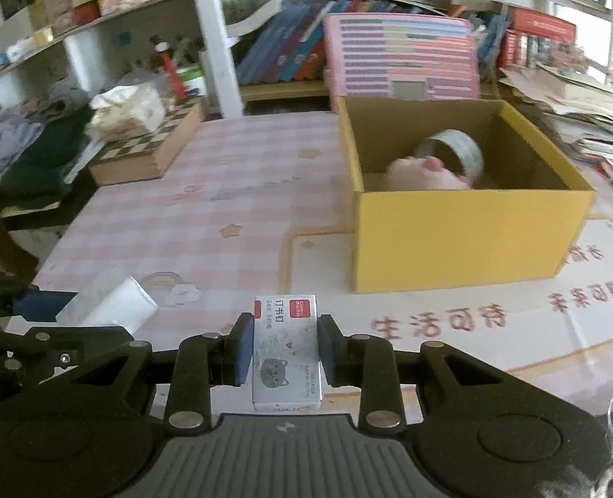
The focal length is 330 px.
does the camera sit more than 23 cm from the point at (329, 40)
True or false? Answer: true
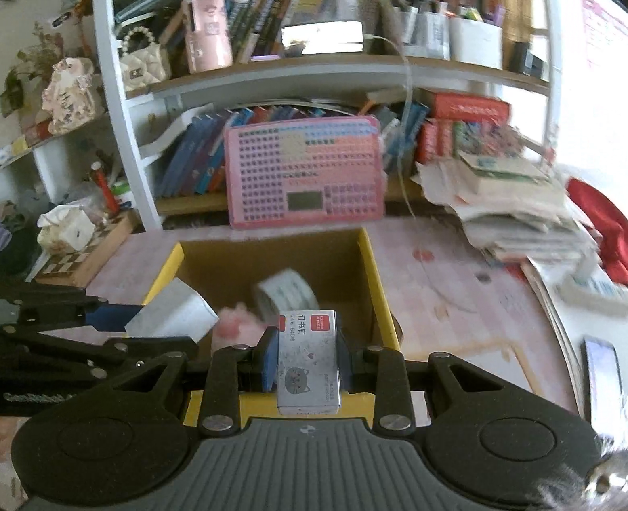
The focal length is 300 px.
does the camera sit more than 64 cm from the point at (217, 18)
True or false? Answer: false
